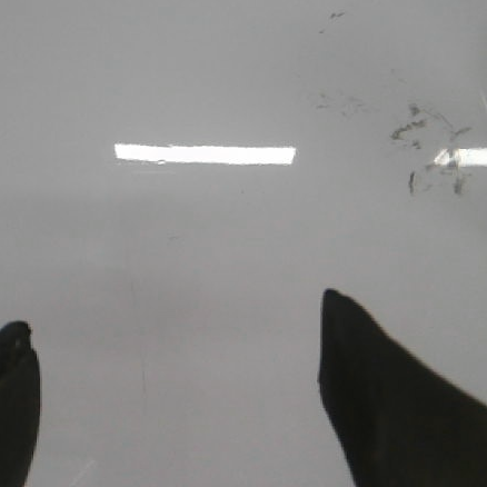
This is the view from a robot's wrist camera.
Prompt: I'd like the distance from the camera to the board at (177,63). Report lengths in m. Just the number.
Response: 0.349

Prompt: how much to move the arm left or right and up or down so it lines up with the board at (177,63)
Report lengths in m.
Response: left: 0.002 / up: 0.034

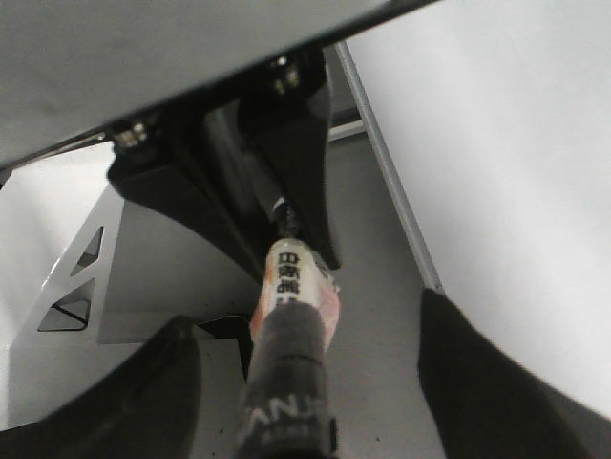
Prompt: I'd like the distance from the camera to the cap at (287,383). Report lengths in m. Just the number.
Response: 0.092

